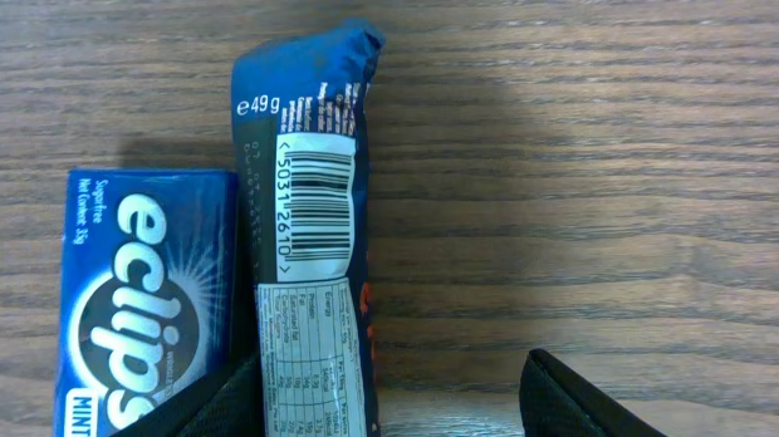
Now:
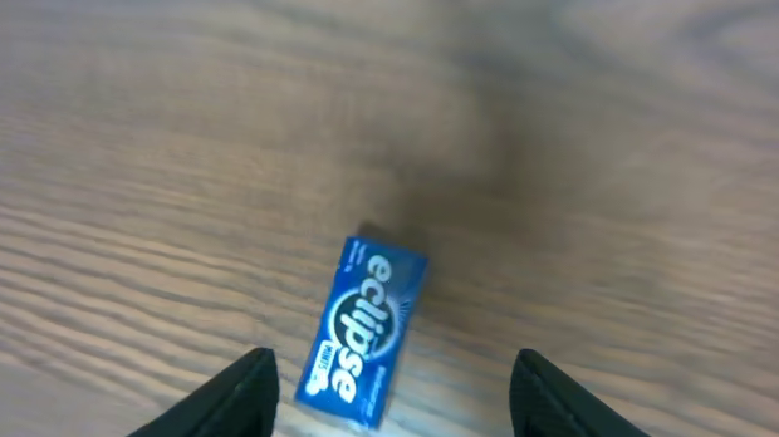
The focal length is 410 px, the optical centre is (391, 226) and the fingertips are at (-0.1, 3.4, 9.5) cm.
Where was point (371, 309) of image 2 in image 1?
[145, 302]
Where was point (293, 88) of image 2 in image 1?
out of view
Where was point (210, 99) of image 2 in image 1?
out of view
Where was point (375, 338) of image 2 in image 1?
[167, 355]
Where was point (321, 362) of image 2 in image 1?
[74, 433]
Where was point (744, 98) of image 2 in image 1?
out of view
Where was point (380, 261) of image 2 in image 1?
[139, 206]
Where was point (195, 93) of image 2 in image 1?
out of view
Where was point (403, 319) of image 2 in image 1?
[213, 303]
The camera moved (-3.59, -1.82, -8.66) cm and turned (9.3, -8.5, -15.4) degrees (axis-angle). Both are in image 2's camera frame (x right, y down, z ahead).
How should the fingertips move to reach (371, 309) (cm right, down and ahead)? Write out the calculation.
Match in image 1: (145, 302)
Lens distortion: small
Without the rotation = (145, 302) rotated by (-9.3, 8.5, 15.4) degrees = (196, 306)
Parallax in x = 196 - 371 = -175 px
Pixels from centre = 196 - 391 = -195 px
Depth = (focal length * move right - pixels from centre * move ahead) / parallax = (410 * (-3.59) - (-195) * (-8.66)) / (-175) = (-1471.9 - 1688.7) / (-175) = -3160.6 / (-175) = 18.1 cm
Right of the camera = (x - centre x) * depth / focal length = (371 - 391) * 18.1 / 410 = -0.9 cm
Down from the camera = (y - centre y) * depth / focal length = (309 - 226) * 18.1 / 410 = 3.7 cm
Offset = (right, down, depth) - fingertips = (-0.9, 3.7, 18.1) - (-0.1, 3.4, 9.5) = (-0.8, 0.3, 8.6) cm
Between the fingers? no
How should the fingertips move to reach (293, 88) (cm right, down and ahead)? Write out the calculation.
Match in image 1: out of view, so can't triangulate
Depth: about 23.8 cm
Right of the camera = (x - centre x) * depth / focal length = (293 - 391) * 23.8 / 410 = -5.7 cm
Down from the camera = (y - centre y) * depth / focal length = (88 - 226) * 23.8 / 410 = -8.0 cm
Offset = (right, down, depth) - fingertips = (-5.7, -8.0, 23.8) - (-0.1, 3.4, 9.5) = (-5.6, -11.4, 14.3) cm
Between the fingers? no
